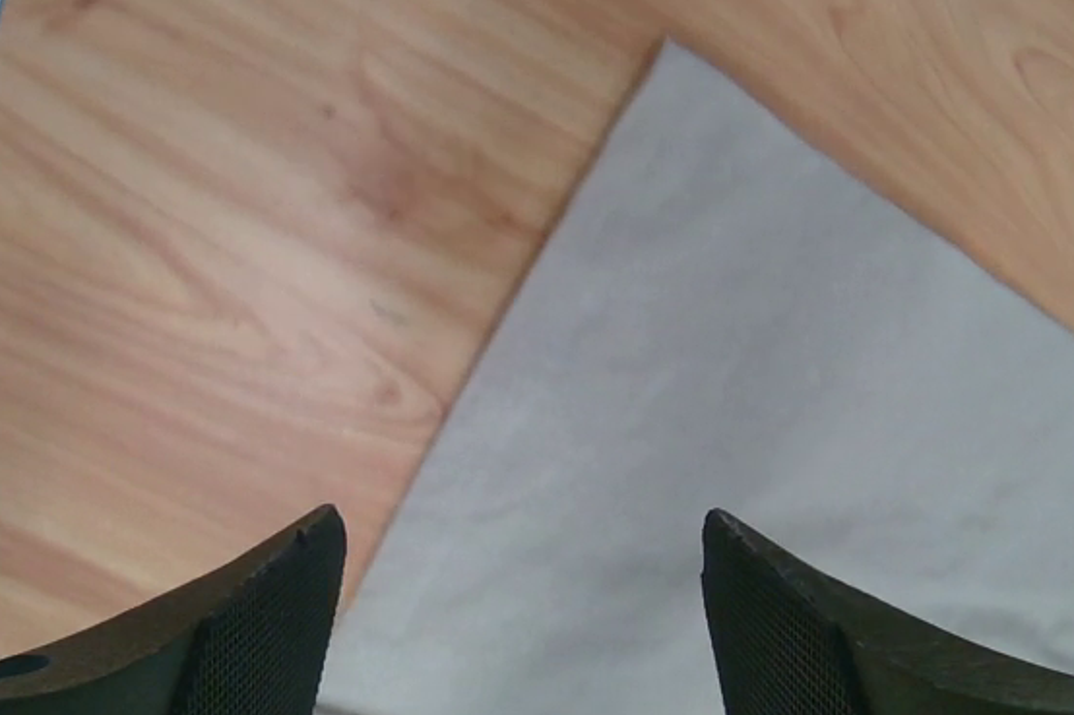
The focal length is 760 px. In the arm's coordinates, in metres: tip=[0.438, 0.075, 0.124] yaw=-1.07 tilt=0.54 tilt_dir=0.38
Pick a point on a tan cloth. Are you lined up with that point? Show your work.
Tan cloth: at (766, 444)
Spot straight below the gripper: (501, 387)
Error right in the image ≈ 0.091 m
Error up in the image ≈ -0.023 m
Image right, in the arm's axes = (cos(yaw), sin(yaw)) = (cos(-1.07), sin(-1.07)) = (0.480, -0.877)
Image up, in the arm's axes = (-sin(yaw), cos(yaw)) = (0.877, 0.480)
Move = error right · image right + error up · image up = 0.091 · (0.480, -0.877) + (-0.023) · (0.877, 0.480) = (0.024, -0.091) m
New position = tip + move = (0.438, 0.075) + (0.024, -0.091) = (0.462, -0.016) m
Length of the move = √(0.024² + (-0.091)²) = 0.094 m
Lined up (within 0.02 m)? 0.094 ≥ 0.02, so no
